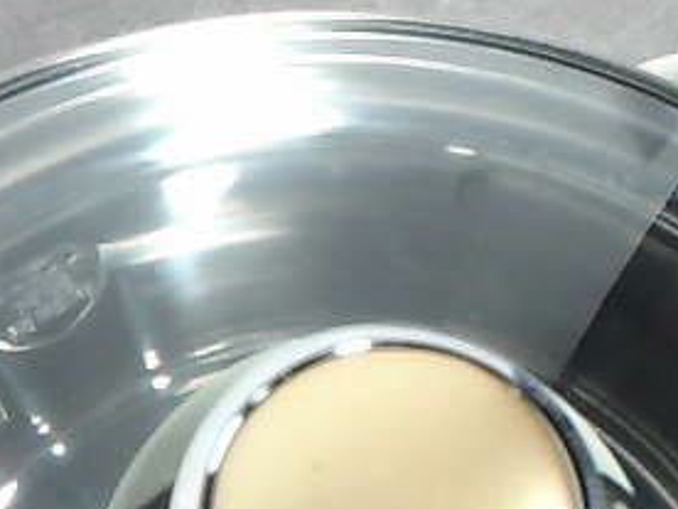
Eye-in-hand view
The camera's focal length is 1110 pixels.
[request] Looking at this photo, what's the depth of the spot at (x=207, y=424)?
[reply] 11.1 cm
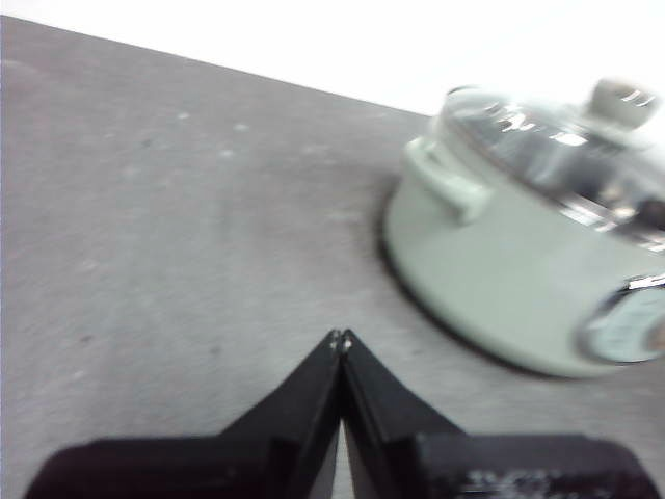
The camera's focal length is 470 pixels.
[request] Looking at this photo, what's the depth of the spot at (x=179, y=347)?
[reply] 29.3 cm
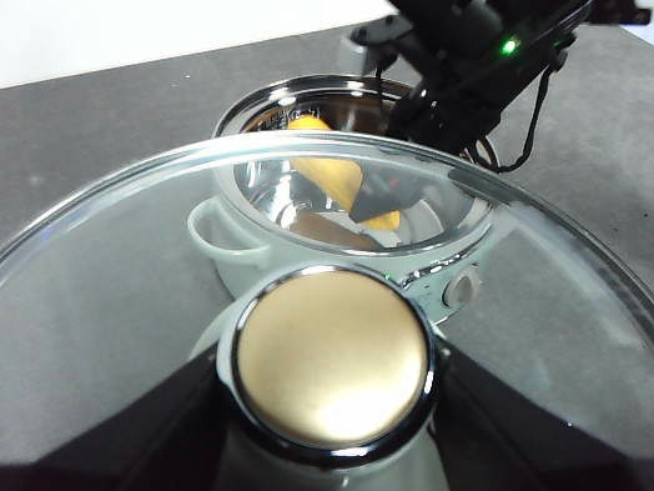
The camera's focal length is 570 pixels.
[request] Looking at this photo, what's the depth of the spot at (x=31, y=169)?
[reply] 62.6 cm
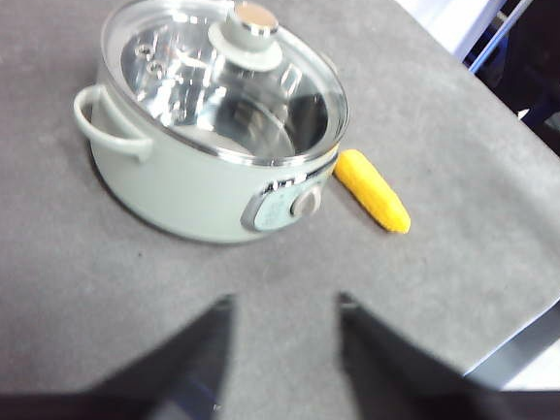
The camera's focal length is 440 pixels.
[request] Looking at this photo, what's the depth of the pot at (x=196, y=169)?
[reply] 36.1 cm
